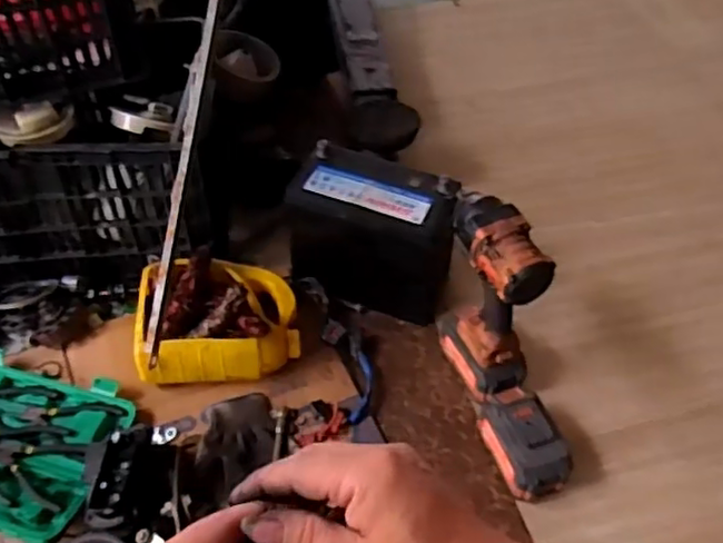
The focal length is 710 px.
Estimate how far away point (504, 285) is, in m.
0.898
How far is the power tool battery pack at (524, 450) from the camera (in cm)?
92.6
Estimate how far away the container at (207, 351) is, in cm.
99.4
